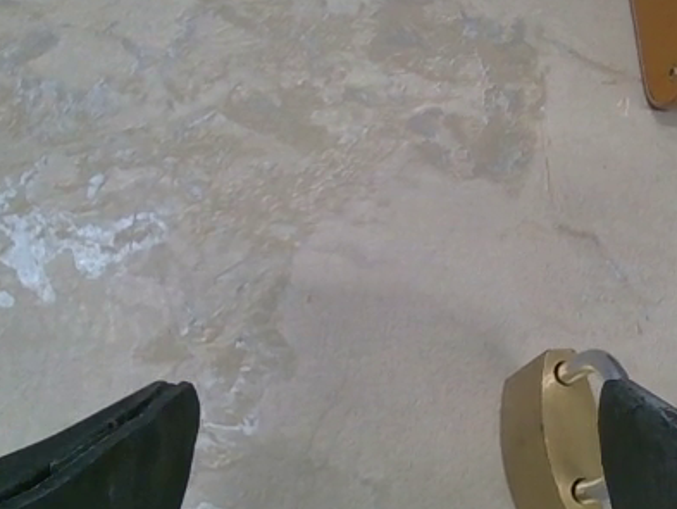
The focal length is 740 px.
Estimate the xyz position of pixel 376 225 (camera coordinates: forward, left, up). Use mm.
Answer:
(261, -14, 10)

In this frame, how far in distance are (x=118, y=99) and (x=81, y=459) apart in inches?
7.46

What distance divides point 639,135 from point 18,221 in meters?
0.23

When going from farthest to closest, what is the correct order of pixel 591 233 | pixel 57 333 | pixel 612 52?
1. pixel 612 52
2. pixel 591 233
3. pixel 57 333

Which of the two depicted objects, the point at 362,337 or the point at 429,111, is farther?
the point at 429,111

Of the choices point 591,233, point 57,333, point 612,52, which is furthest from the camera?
point 612,52

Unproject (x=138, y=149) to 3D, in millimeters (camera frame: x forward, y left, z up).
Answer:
(264, 67, 36)

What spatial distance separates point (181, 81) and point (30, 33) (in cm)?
5.5

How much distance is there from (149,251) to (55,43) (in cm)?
8.6

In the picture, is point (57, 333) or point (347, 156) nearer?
point (57, 333)

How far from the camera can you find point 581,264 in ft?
0.86

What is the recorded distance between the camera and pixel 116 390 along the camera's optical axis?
0.761 feet

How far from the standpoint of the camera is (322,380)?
0.782 feet

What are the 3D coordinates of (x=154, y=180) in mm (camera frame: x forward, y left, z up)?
(260, 61, 25)

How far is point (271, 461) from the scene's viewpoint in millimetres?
228

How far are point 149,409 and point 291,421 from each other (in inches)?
4.31

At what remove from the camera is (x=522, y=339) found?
250mm

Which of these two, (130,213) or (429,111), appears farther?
(429,111)

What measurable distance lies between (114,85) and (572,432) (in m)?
0.19

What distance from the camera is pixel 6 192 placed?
0.25 m

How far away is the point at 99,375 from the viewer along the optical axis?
9.20 inches

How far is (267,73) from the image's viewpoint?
0.922 ft

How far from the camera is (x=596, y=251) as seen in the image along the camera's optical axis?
0.27m
